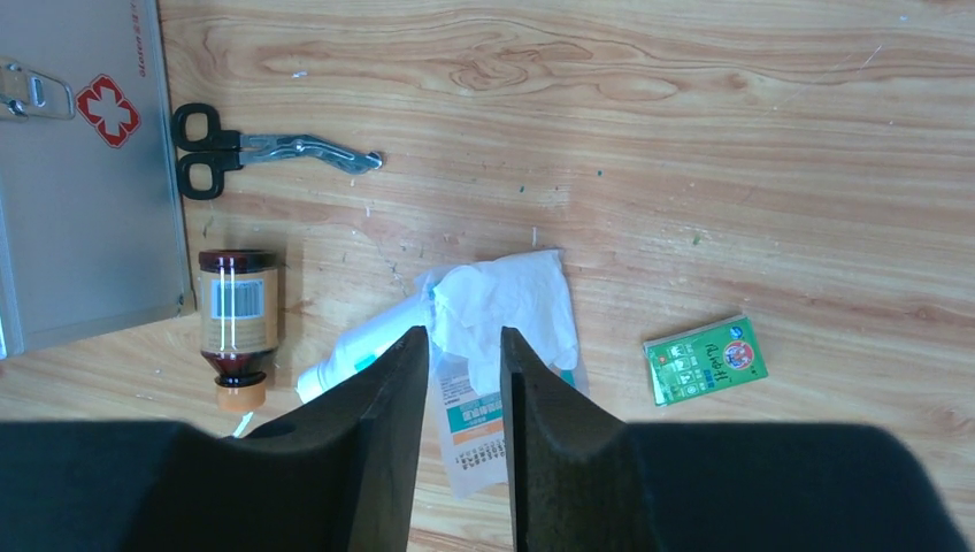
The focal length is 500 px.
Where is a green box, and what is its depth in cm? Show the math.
Pixel: (701, 361)
Edge pixels: (649, 375), (758, 344)
Apparent size = √((758 − 649)² + (375 − 344)²) = 113 px
Real size ≈ 5.9 cm
Distance = focal length × real size ÷ apparent size = 500 × 5.9 ÷ 113 = 26.1 cm
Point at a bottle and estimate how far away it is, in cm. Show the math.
Pixel: (238, 270)
Edge pixels: (238, 250), (238, 412)
Apparent size = 412 − 250 = 162 px
Real size ≈ 10.1 cm
Distance = focal length × real size ÷ apparent size = 500 × 10.1 ÷ 162 = 31.2 cm
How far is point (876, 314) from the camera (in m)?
0.267
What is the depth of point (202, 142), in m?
0.323
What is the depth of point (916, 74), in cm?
25.4
